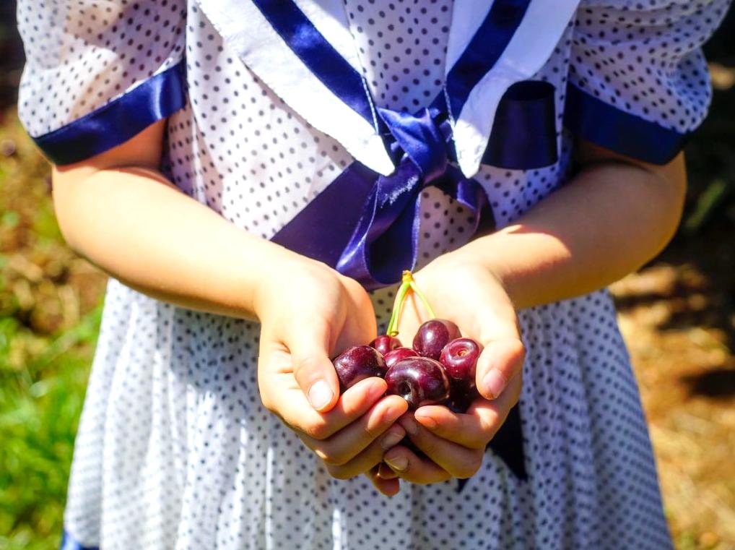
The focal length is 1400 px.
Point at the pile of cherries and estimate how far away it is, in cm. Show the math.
Position in the image: (418, 366)
Endpoints: (333, 362), (476, 368)
Apparent size = √((476 − 333)² + (368 − 362)²) = 143 px
Physical size ≈ 5.8 cm
Depth = focal length × physical size / apparent size = 1400 × 5.8 / 143 = 56.8 cm
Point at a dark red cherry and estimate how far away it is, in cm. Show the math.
Position in the image: (418, 381)
Endpoints: (385, 375), (448, 387)
Apparent size = √((448 − 385)² + (387 − 375)²) = 64 px
Physical size ≈ 2.6 cm
Depth = focal length × physical size / apparent size = 1400 × 2.6 / 64 = 56.9 cm
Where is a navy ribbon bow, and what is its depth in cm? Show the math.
Position in the image: (403, 198)
Endpoints: (364, 286), (444, 114)
Apparent size = √((444 − 364)² + (286 − 114)²) = 190 px
Physical size ≈ 8.5 cm
Depth = focal length × physical size / apparent size = 1400 × 8.5 / 190 = 62.6 cm
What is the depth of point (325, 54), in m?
0.627
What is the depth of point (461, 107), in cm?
62.5
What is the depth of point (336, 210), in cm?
64.3
